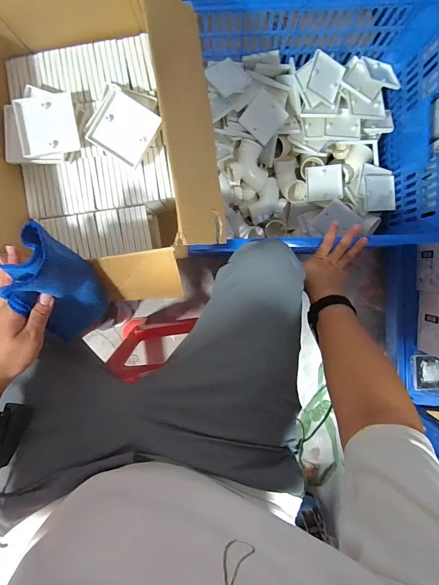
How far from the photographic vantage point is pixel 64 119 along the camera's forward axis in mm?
450

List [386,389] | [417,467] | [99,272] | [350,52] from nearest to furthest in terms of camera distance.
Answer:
[417,467], [386,389], [99,272], [350,52]

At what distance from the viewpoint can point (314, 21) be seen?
587 mm

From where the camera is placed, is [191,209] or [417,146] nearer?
[191,209]

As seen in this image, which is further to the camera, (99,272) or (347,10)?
(347,10)

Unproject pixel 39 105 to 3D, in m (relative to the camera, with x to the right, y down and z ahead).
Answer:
(-0.267, -0.278, 0.446)

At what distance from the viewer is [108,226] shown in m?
0.49

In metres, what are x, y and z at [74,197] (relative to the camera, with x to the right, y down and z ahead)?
(-0.236, -0.154, 0.487)

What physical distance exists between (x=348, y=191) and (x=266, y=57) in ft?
1.16

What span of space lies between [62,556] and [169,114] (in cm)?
50.7

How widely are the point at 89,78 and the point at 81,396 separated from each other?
0.49 metres

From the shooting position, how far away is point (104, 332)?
101.1 centimetres

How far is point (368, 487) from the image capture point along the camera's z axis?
260 millimetres

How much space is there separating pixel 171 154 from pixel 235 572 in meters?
0.42

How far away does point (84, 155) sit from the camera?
48.2 cm

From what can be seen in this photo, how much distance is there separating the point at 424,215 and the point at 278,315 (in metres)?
0.43

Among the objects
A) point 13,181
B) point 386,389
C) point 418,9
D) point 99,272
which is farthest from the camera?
point 418,9

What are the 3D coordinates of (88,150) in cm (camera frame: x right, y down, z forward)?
(-21.0, -22.8, 48.3)

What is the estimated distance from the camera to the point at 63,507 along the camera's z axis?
36.5cm

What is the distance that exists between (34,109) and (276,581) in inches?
24.17

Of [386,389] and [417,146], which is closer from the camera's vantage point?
[386,389]

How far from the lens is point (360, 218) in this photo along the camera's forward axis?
71.7 cm

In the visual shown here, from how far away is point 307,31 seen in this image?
2.011 feet
